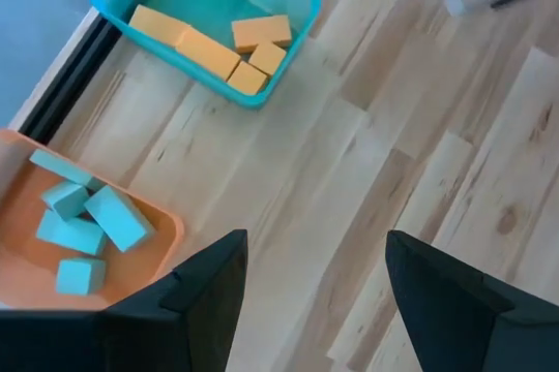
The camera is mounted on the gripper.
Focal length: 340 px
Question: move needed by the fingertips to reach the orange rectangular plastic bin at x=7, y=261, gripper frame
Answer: left: 0.290 m; down: 0.123 m; forward: 0.184 m

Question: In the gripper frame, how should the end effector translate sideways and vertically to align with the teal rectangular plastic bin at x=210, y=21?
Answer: left: 0.101 m; up: 0.105 m

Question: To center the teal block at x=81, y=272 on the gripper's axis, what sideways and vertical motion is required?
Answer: left: 0.207 m; down: 0.123 m

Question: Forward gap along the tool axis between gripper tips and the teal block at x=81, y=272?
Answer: approx. 0.167 m

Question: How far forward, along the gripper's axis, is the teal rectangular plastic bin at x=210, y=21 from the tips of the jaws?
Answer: approx. 0.313 m

